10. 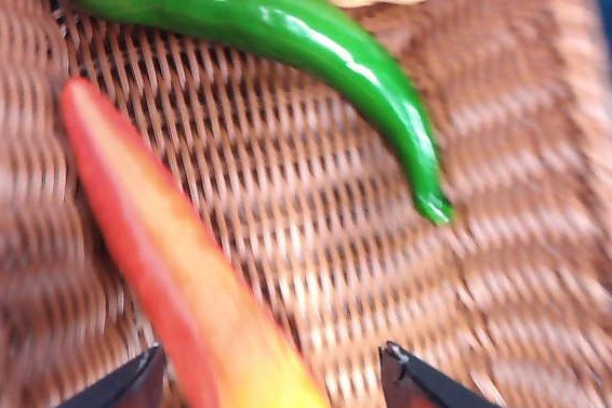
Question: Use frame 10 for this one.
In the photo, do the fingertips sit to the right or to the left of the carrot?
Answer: right

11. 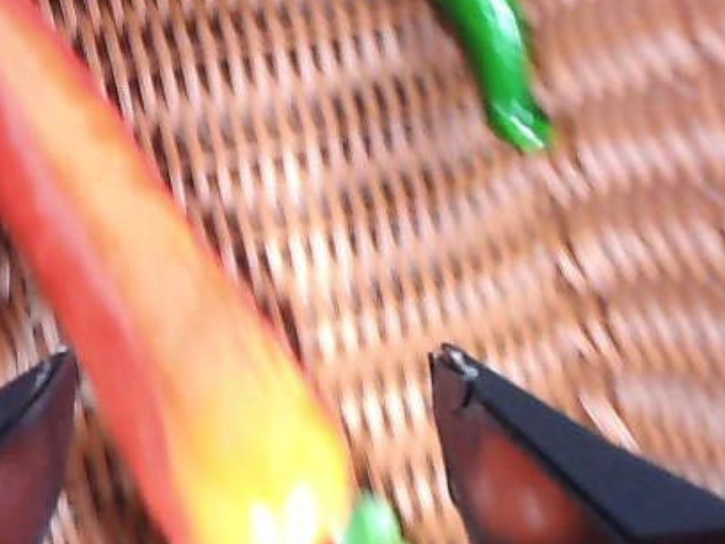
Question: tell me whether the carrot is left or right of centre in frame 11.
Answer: left

